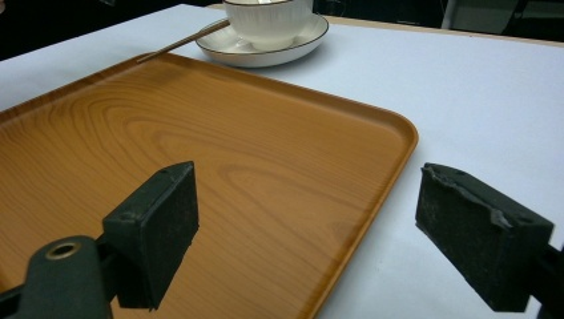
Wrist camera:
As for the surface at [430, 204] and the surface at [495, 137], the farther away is the surface at [495, 137].
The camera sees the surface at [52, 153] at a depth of 0.257 meters.
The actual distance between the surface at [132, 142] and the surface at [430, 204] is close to 0.250 meters.
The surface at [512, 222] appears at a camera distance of 0.063 meters.
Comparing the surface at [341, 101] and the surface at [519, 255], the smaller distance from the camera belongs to the surface at [519, 255].
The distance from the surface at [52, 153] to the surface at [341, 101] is 0.265 meters.
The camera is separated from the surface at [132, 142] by 0.260 meters.
